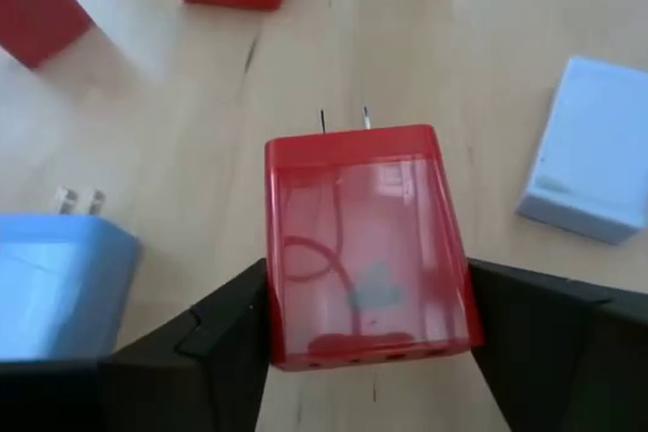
| the red block at (373,302) width estimate | 4 cm. |
| measured depth of the red block at (373,302) | 8 cm. |
